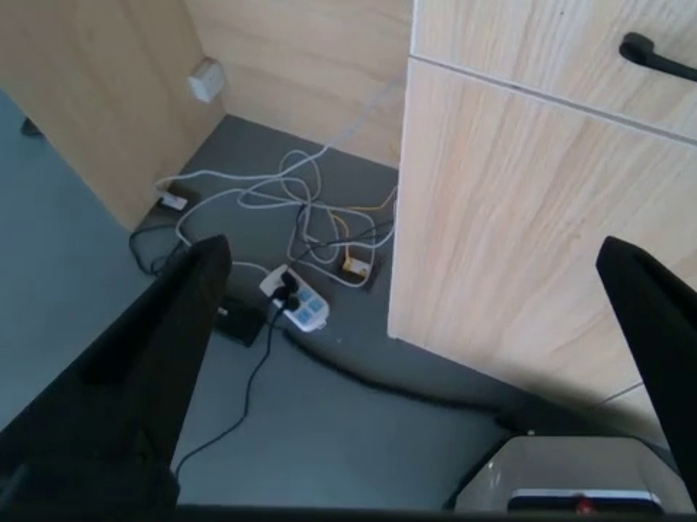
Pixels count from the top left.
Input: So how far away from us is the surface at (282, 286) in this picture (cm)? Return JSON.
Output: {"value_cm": 105.1}
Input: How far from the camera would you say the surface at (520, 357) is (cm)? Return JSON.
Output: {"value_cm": 81.5}
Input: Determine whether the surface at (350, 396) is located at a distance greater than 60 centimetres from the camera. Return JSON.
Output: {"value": true}
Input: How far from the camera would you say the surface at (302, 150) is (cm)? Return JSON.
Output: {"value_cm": 124.1}
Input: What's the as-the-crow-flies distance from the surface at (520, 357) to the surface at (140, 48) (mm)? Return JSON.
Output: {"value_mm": 949}
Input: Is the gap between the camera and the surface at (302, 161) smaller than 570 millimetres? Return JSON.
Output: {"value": false}
